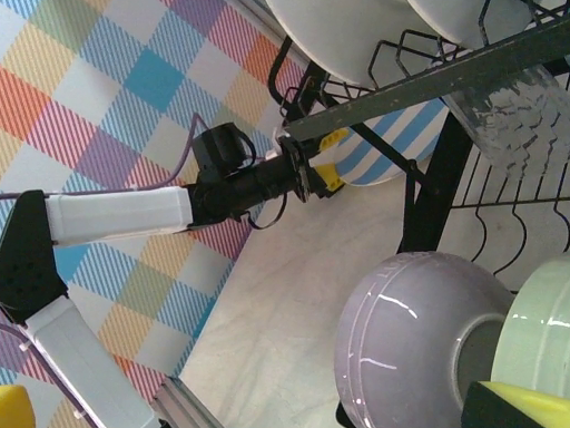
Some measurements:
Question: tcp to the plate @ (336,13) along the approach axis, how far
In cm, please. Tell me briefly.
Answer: The plate @ (336,13): 21.2 centimeters.

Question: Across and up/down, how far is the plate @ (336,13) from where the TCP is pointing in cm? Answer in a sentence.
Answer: The offset is 5.2 centimeters to the right and 7.9 centimeters up.

